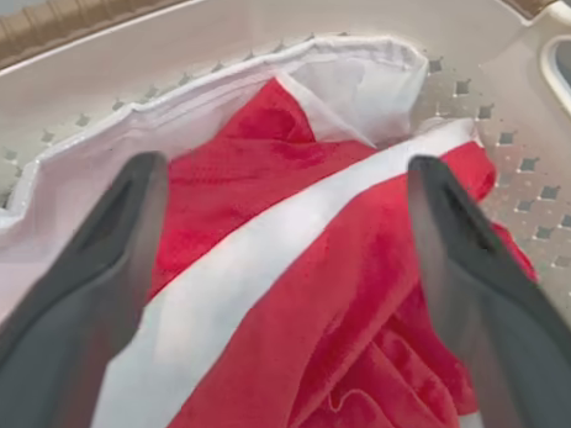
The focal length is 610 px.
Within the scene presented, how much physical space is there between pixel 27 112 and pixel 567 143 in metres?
0.174

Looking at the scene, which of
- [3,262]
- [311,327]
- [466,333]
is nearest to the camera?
[466,333]

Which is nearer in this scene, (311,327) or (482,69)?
(311,327)

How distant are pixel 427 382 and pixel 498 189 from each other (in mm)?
87

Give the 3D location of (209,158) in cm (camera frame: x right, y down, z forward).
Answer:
(-2.7, -2.1, 21.8)

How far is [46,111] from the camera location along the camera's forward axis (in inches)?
6.86

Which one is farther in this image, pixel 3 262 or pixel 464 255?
pixel 3 262

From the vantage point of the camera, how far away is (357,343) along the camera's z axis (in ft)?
0.593

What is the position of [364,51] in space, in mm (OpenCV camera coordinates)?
(30, -61, 220)

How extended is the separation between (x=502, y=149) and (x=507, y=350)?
170 mm

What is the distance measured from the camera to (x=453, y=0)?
194 millimetres

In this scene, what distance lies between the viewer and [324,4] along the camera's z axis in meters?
0.197

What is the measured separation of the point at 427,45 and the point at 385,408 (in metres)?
0.124

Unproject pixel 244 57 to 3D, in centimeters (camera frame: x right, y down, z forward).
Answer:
(-1.4, -5.5, 20.5)

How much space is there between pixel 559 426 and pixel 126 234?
0.190ft

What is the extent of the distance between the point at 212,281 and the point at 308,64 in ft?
0.299

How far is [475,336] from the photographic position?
0.082 metres

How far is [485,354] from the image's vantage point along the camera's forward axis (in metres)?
0.079

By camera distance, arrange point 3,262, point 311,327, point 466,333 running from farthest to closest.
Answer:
1. point 3,262
2. point 311,327
3. point 466,333

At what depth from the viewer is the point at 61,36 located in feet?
0.502

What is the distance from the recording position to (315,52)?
218 millimetres

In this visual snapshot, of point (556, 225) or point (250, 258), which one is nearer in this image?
point (250, 258)

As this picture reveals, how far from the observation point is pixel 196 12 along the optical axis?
17.3 cm
